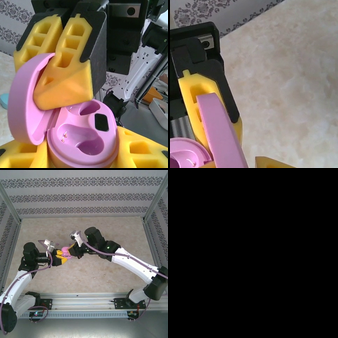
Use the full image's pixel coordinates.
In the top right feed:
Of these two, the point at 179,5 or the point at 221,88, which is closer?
the point at 221,88

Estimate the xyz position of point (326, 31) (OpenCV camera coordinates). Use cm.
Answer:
(16.2, -11.8, 50.4)

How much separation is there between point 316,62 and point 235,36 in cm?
24.3

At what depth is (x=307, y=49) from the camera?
0.494 meters

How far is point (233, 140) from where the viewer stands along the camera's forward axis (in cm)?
7.0

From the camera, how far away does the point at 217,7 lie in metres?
0.626

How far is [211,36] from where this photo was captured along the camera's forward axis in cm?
14.9

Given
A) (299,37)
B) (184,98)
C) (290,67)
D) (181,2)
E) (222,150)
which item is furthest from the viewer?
(181,2)

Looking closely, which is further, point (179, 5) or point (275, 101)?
point (179, 5)

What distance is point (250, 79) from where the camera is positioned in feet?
1.644

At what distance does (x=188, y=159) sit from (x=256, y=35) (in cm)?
50.2

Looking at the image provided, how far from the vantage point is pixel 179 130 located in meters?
0.493

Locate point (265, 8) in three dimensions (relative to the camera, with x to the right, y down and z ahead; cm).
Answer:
(3.4, -23.5, 68.7)

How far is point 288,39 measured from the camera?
1.745 feet

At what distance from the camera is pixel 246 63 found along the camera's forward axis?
53.3 centimetres

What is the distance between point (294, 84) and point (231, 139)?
39.7 centimetres

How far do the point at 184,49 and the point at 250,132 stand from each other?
32.3 centimetres
